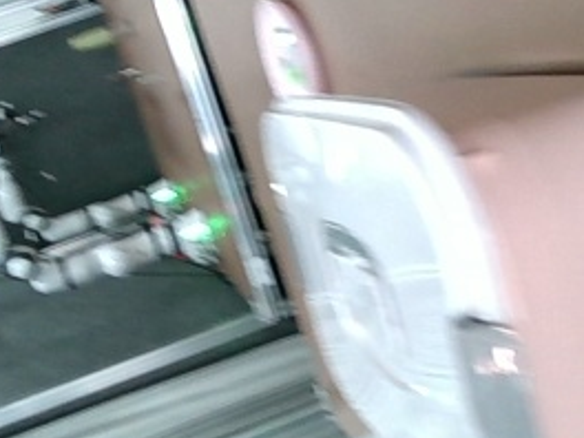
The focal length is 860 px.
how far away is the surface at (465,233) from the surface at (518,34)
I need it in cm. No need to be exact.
~26 cm
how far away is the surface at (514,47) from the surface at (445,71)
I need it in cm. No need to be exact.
~12 cm
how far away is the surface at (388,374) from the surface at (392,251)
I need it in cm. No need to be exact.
~13 cm
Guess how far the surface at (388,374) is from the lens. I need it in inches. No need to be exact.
~20 in
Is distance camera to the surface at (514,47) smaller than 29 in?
yes
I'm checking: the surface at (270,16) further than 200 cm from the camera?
no
